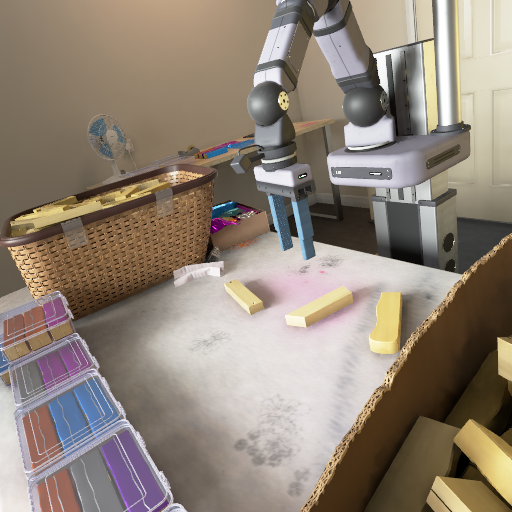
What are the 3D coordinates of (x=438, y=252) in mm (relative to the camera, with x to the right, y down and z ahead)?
(518, -10, 1140)

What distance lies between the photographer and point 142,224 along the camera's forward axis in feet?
3.433

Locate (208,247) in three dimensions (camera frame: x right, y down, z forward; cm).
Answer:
(-15.6, -2.8, 131.5)

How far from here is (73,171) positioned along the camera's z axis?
2560 millimetres

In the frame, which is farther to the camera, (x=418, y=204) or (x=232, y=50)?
(x=232, y=50)

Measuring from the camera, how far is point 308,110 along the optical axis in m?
3.491

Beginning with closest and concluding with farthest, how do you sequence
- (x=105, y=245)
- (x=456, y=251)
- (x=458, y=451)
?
(x=458, y=451)
(x=105, y=245)
(x=456, y=251)

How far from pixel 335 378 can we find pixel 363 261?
41.5 centimetres

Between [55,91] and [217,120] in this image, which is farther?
[217,120]

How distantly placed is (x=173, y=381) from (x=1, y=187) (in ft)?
7.191

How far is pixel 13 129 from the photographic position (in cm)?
233.0

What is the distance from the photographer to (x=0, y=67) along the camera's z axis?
224.1 centimetres

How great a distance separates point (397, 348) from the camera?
2.167ft

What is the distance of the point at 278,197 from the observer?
2.572ft

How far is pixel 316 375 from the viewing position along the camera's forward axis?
659mm

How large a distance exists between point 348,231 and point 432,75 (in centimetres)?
207.2

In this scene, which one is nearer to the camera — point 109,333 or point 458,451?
point 458,451

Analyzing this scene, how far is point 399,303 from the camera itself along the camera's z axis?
2.451ft

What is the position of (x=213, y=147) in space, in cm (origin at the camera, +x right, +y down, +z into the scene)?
(-31.3, -79.9, 295.6)

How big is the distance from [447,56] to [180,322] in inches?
33.44

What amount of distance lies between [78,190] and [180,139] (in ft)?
2.661

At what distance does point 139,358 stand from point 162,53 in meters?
2.534

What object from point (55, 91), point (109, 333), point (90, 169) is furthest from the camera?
point (90, 169)
